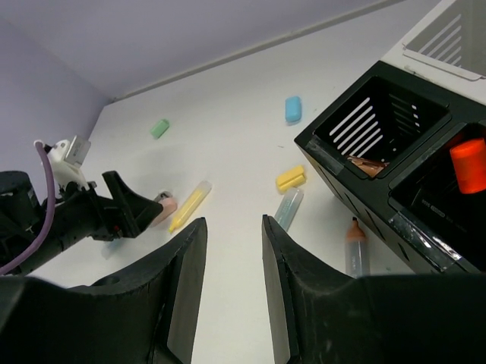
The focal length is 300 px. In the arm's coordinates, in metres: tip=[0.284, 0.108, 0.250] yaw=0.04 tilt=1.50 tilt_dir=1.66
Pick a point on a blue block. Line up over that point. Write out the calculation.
Blue block: at (292, 102)
Going straight down, the gripper lands at: (356, 309)
Offset right in the image ≈ -0.024 m
Offset up in the image ≈ 0.299 m
Image right, in the arm's axes = (cos(yaw), sin(yaw)) = (cos(0.04), sin(0.04)) = (0.999, 0.040)
Image up, in the arm's axes = (-sin(yaw), cos(yaw)) = (-0.040, 0.999)
Move = offset right · image right + offset up · image up = -0.024 · (0.999, 0.040) + 0.299 · (-0.040, 0.999) = (-0.036, 0.298) m
Target = tip + move = (0.284, 0.108) + (-0.036, 0.298) = (0.248, 0.406) m
Distance to move = √((-0.036)² + 0.298²) = 0.300 m
Lined up already (within 0.02 m)? 0.300 ≥ 0.02, so no
